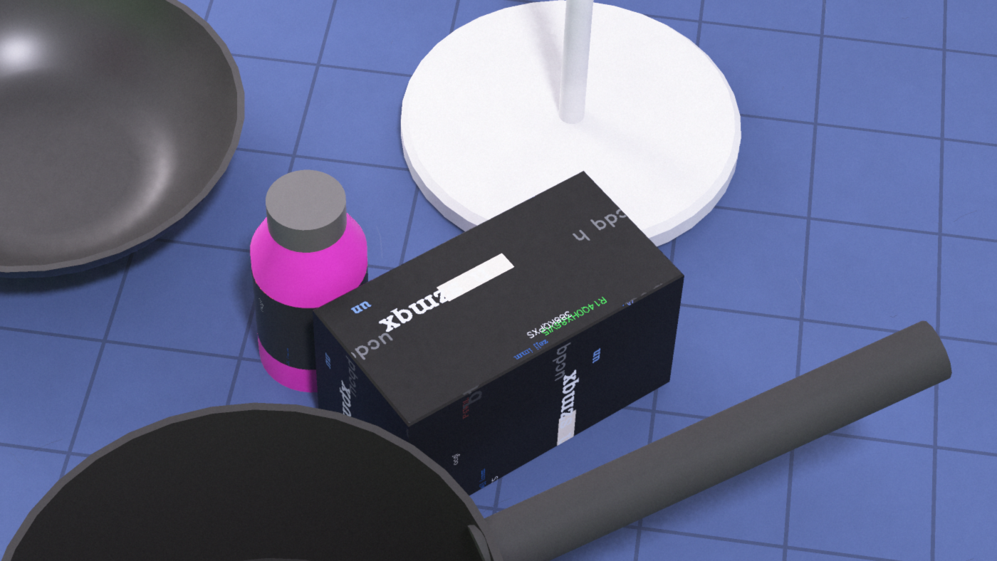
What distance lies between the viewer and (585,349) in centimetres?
86.1

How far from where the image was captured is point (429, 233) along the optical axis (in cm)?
96.8

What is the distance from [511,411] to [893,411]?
0.163 m

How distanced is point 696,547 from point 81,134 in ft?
1.074

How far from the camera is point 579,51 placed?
37.68 inches

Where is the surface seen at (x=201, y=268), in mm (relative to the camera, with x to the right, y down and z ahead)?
(-123, -5, 953)

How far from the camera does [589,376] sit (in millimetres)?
878

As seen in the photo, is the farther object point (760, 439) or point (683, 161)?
point (683, 161)

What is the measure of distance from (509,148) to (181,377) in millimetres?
174

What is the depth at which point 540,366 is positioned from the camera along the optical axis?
0.850 m

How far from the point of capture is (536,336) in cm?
84.8

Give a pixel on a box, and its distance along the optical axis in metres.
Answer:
[505,334], 0.848 metres

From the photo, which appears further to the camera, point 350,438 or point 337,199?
point 337,199

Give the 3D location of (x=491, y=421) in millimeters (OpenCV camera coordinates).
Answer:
(-3, 53, 855)

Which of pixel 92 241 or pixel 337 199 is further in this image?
pixel 92 241

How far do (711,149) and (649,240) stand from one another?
118 mm

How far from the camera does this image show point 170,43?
999mm

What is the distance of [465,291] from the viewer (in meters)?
0.860
